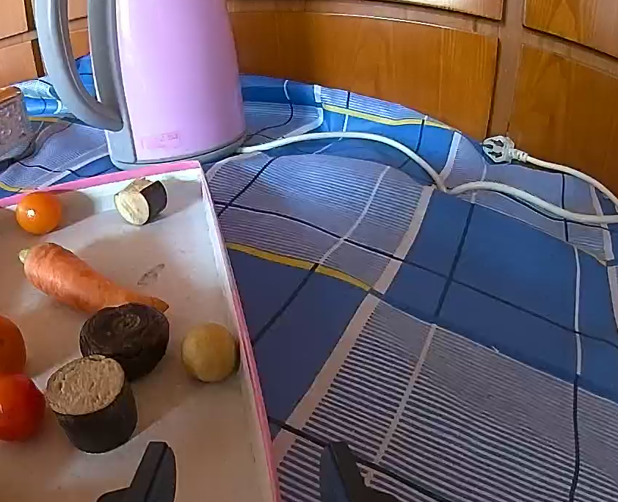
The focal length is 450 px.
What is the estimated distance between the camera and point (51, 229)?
0.31m

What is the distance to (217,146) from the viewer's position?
41.0 cm

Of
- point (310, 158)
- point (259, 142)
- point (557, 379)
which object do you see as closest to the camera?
point (557, 379)

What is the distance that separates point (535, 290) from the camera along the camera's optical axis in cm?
28.6

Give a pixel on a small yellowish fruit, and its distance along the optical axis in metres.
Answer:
(210, 351), 0.186 metres

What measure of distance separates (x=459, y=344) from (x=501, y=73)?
35.8 cm

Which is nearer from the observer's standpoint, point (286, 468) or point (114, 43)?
point (286, 468)

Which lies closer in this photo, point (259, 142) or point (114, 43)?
point (114, 43)

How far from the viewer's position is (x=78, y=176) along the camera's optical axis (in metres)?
0.41

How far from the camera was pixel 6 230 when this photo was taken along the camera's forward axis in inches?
12.07

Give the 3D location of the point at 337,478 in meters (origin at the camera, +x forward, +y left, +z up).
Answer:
(0.095, -0.008, -0.052)

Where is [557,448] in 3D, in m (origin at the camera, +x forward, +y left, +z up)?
(0.179, -0.124, -0.087)

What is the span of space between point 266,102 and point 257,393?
46.0 centimetres

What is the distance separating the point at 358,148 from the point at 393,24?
168 mm

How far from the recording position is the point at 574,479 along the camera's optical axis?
164 mm

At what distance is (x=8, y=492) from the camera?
0.13 meters

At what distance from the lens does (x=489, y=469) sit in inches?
6.62

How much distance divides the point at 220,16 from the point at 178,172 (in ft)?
0.52
